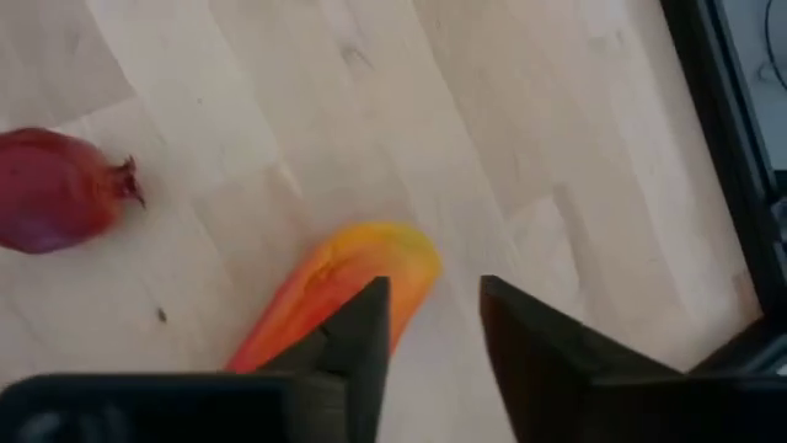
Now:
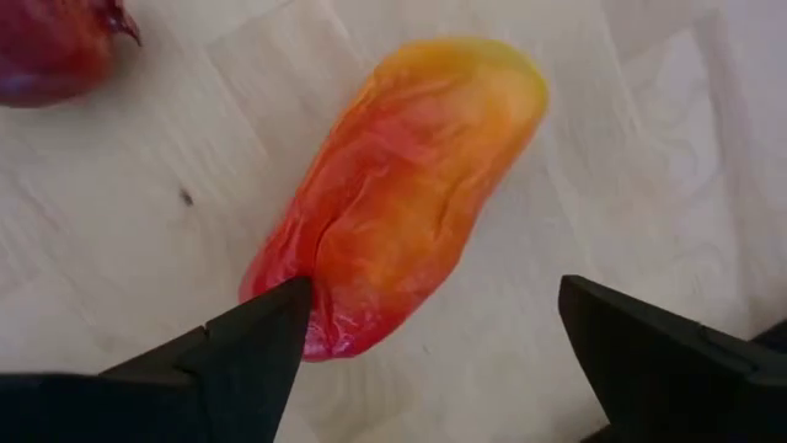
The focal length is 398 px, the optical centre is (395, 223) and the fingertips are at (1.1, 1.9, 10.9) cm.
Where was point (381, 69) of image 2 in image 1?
[335, 240]
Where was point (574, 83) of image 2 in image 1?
[471, 233]
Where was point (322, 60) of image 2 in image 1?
[281, 214]
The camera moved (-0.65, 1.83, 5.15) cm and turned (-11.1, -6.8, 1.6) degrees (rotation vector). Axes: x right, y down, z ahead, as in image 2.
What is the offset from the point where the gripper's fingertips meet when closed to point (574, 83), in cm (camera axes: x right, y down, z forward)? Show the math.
In image 1: (471, 233)
Lens distortion: small
Without the rotation = (471, 233) rotated by (11.1, 6.8, -1.6) degrees = (522, 151)
Parallax in y = 151 - 83 = 68 px
Pixels from centre = 151 - 223 = -72 px
Depth = (focal length × move down - pixels from centre × move ahead) / parallax = (398 × 1.83 - (-72) × 5.15) / 68 = (728.34 - (-370.8)) / 68 = 1099.14 / 68 = 16.2 cm
Right of the camera ≈ 7.4 cm
Down from the camera ≈ -5.8 cm
Offset = (right, down, depth) - fingertips = (7.4, -5.8, 16.2) - (1.1, 1.9, 10.9) = (6.3, -7.7, 5.3) cm
Between the fingers? no
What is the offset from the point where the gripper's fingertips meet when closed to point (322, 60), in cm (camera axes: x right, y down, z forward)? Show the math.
In image 1: (281, 214)
Lens distortion: small
Without the rotation = (281, 214) rotated by (11.1, 6.8, -1.6) degrees = (328, 139)
Parallax in y = 139 - 60 = 79 px
Pixels from centre = 139 - 223 = -84 px
Depth = (focal length × move down - pixels from centre × move ahead) / parallax = (398 × 1.83 - (-84) × 5.15) / 79 = (728.34 - (-432.6)) / 79 = 1160.94 / 79 = 14.7 cm
Right of the camera = (x - centre x) × depth / focal length = (322 - 395) × 14.7 / 398 = -2.7 cm
Down from the camera = (y - centre y) × depth / focal length = (60 - 223) × 14.7 / 398 = -6.0 cm
Offset = (right, down, depth) - fingertips = (-2.7, -6.0, 14.7) - (1.1, 1.9, 10.9) = (-3.8, -7.9, 3.8) cm
Between the fingers? no
